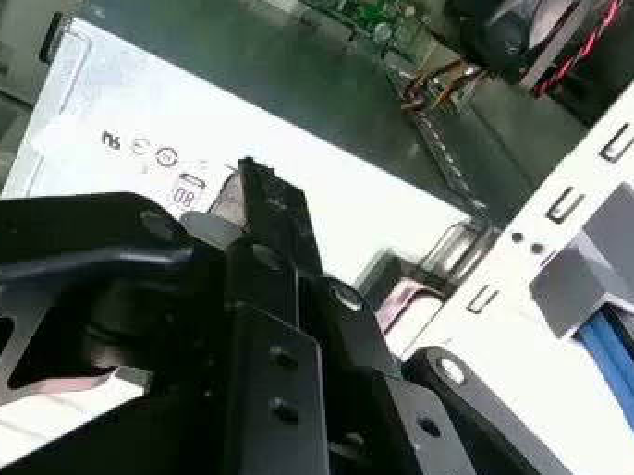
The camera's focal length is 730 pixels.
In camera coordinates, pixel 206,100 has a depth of 208 millimetres.
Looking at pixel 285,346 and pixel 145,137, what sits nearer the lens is pixel 285,346.
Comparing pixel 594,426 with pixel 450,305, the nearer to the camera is pixel 450,305.
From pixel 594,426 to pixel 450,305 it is 327 millimetres.
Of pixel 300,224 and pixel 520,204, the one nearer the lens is pixel 300,224.
